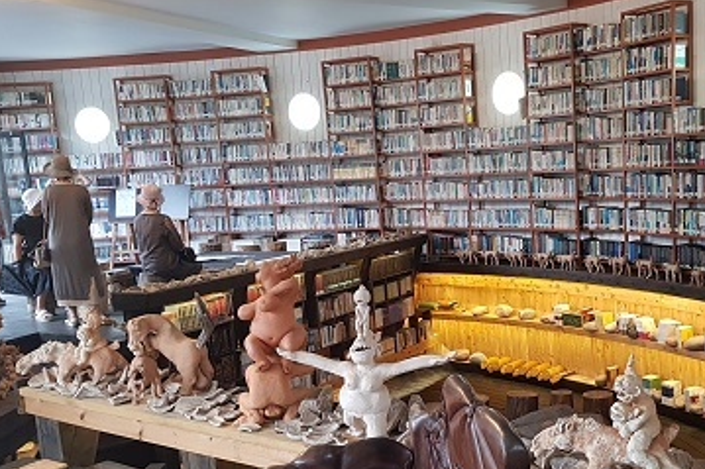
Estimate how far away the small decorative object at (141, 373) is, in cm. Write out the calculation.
Edges: (142, 350), (142, 402)
Physical size ~ 25.4 cm
Size in the image = 402 - 350 = 52 px
Focal length ~ 890 px
Depth = focal length * physical size / size in the image = 890 * 25.4 / 52 = 434.7 cm
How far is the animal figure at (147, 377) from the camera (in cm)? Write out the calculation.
Edges: (142, 352), (142, 402)
Physical size ~ 24.8 cm
Size in the image = 402 - 352 = 50 px
Depth = focal length * physical size / size in the image = 890 * 24.8 / 50 = 441.4 cm
